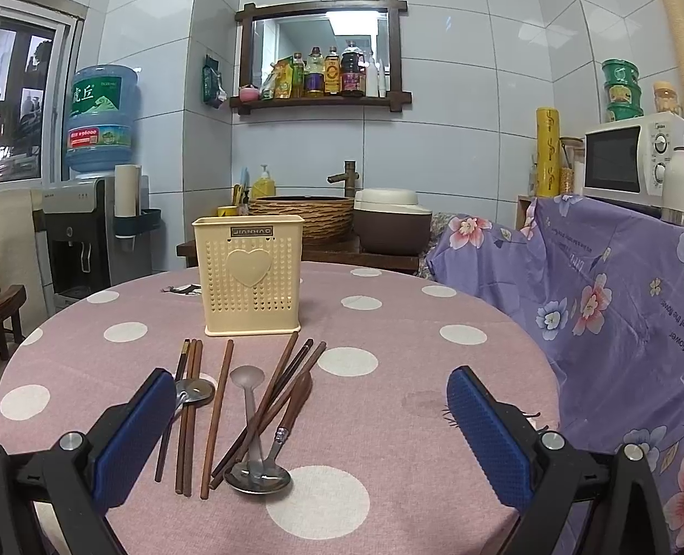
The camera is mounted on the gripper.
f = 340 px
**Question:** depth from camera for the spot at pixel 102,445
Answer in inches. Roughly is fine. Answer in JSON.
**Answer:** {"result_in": 2}

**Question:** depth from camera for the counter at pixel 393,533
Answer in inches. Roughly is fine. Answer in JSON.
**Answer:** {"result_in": 7}

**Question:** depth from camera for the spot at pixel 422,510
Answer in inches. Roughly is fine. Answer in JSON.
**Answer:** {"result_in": 7}

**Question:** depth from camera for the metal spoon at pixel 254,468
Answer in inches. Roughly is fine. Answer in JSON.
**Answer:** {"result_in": 8}

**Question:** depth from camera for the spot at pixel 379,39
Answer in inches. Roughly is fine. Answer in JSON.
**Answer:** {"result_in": 48}

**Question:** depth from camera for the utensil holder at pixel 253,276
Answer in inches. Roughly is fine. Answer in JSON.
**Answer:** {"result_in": 17}

